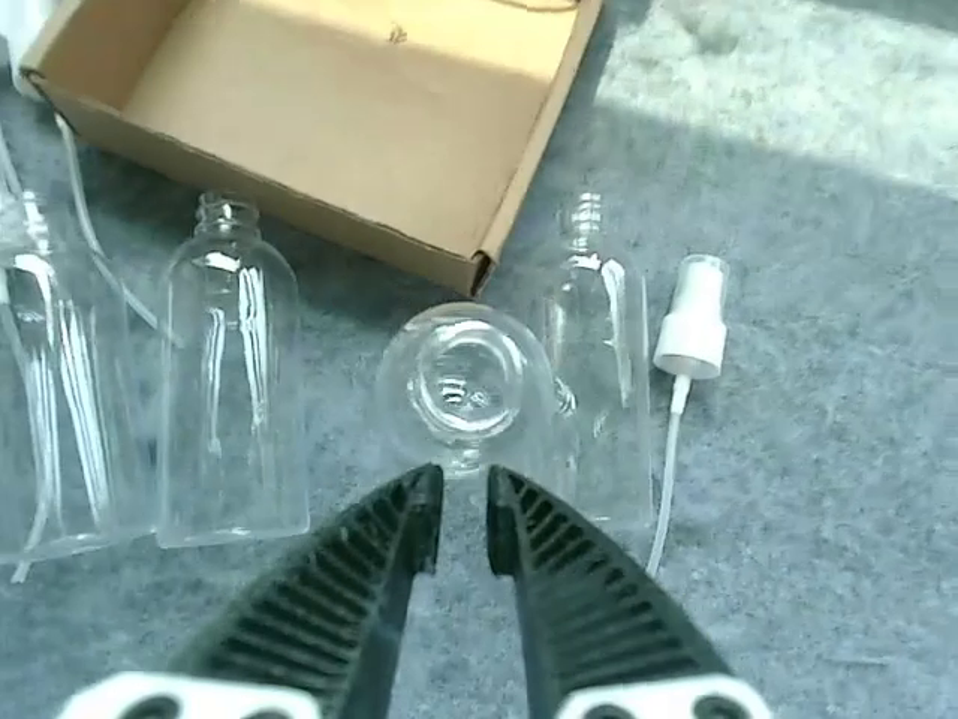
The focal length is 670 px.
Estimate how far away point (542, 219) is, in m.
0.257
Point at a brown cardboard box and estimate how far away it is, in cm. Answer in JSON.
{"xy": [386, 126], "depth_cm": 25.6}
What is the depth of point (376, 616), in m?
0.092
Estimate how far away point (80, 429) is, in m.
0.219
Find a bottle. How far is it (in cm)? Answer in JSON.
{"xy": [234, 486], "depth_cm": 22.0}
